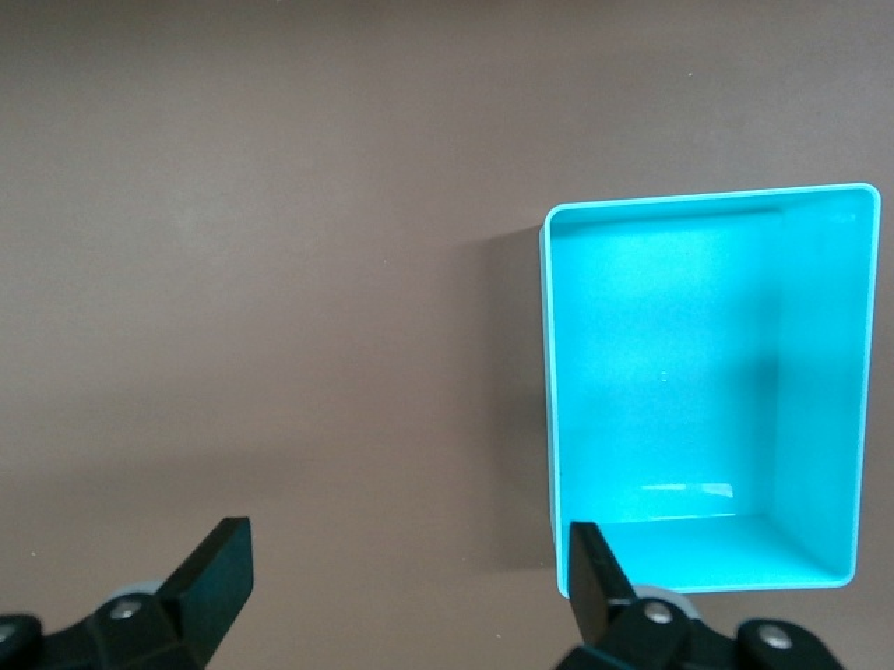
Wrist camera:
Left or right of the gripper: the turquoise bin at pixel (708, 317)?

Right.

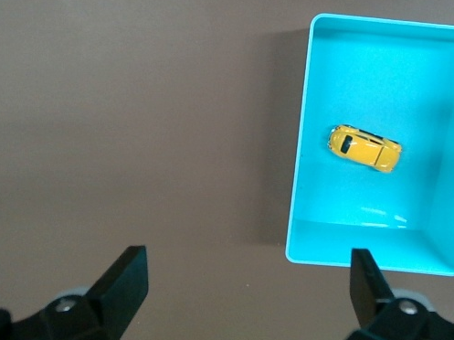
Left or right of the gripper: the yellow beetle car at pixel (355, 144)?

Right.

